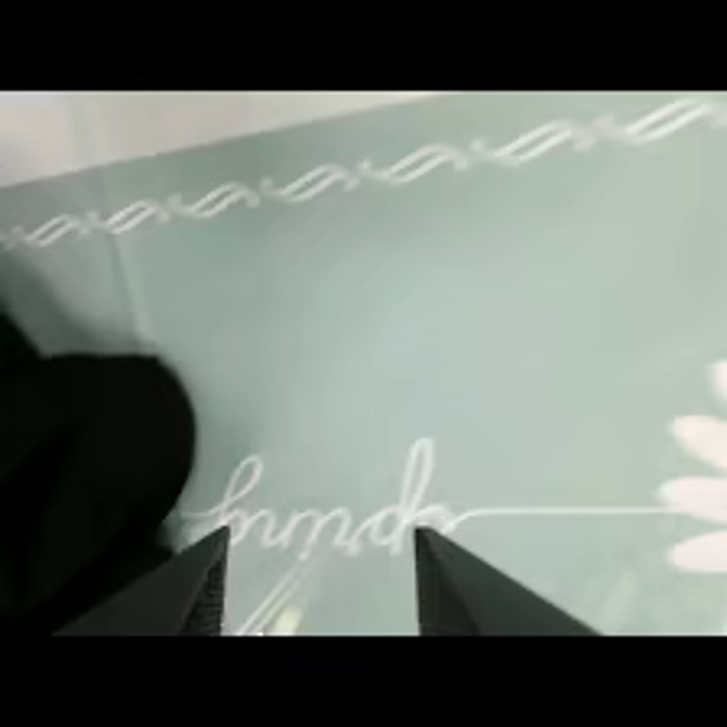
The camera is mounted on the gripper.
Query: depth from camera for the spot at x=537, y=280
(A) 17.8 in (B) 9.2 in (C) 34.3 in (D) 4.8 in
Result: B
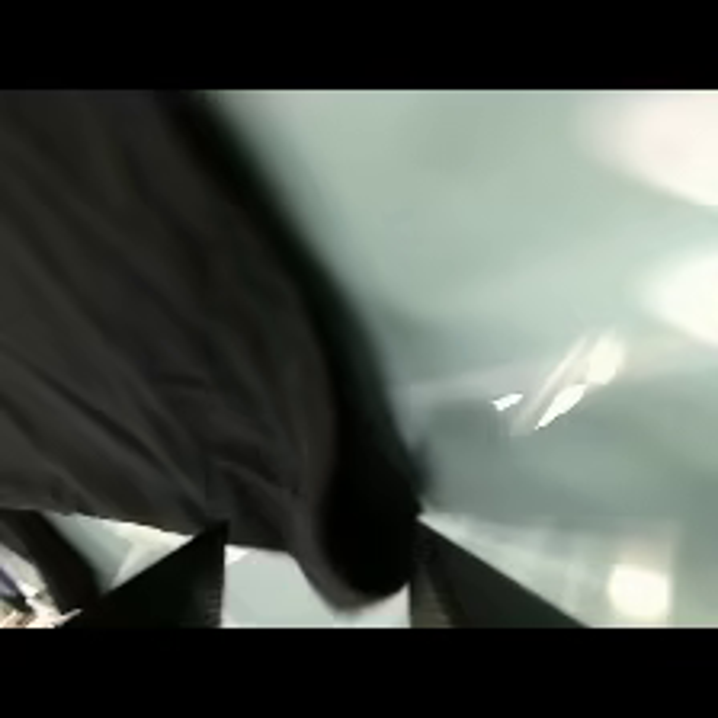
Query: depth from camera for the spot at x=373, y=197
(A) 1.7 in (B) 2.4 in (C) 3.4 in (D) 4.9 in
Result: D
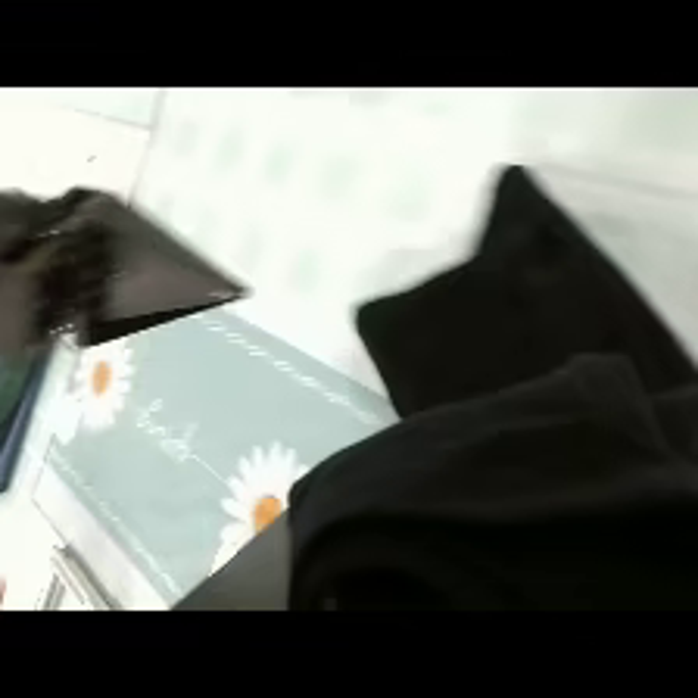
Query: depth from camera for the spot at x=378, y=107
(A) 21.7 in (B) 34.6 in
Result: A
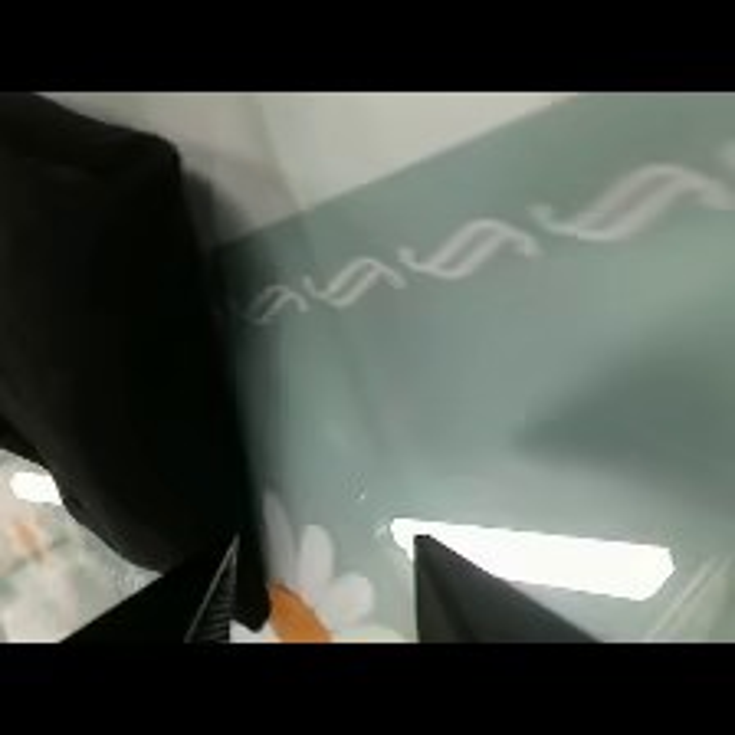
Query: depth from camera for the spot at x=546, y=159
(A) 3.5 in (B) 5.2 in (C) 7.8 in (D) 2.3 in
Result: B
